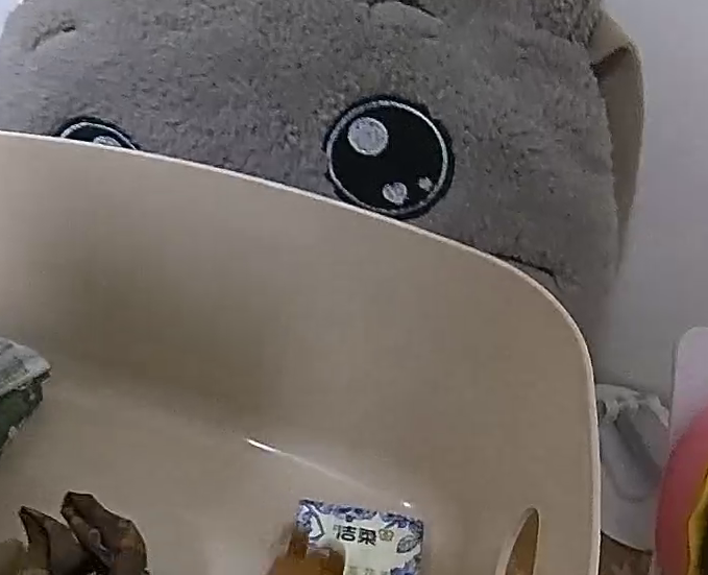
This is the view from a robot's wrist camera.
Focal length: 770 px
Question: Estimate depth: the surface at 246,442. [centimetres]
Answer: About 30.6 centimetres from the camera.

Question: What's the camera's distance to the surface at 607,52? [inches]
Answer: Around 10.2 inches.

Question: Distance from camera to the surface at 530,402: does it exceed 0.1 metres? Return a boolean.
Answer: True

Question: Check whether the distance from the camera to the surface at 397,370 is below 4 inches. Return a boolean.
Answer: False

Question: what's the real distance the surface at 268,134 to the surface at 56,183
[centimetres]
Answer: Looks like 7.9 centimetres.

